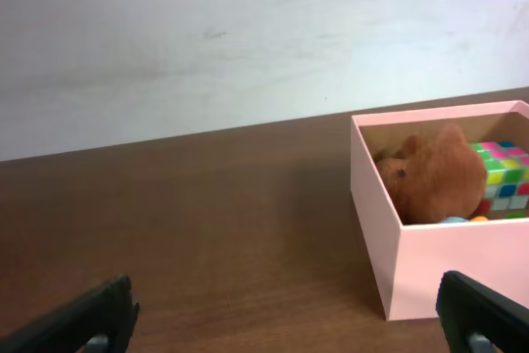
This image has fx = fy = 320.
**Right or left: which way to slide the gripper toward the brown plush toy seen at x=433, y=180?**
Right.

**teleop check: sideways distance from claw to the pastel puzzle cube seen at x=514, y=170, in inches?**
Right by 8.9 inches.

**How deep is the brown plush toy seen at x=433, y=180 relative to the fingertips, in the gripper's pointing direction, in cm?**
Approximately 19.3 centimeters.

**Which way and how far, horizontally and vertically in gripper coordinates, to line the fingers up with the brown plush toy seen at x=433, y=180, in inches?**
Right by 5.3 inches / down by 2.4 inches.

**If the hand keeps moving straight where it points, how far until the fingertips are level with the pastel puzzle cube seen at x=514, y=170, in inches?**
Approximately 8.6 inches.

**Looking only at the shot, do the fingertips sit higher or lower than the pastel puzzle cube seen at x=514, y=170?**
Lower.

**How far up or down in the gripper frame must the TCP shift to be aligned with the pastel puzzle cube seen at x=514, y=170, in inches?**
Down by 2.4 inches.

